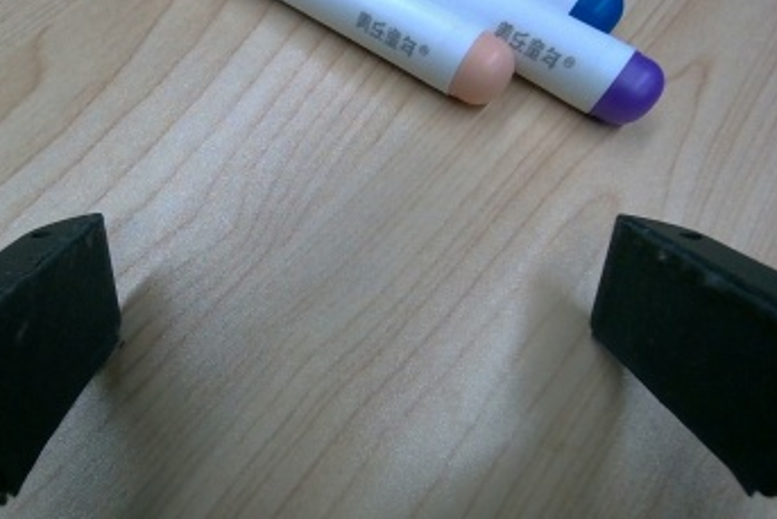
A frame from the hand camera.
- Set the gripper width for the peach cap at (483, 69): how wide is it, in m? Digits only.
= 0.011
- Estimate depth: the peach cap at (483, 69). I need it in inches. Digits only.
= 4.1
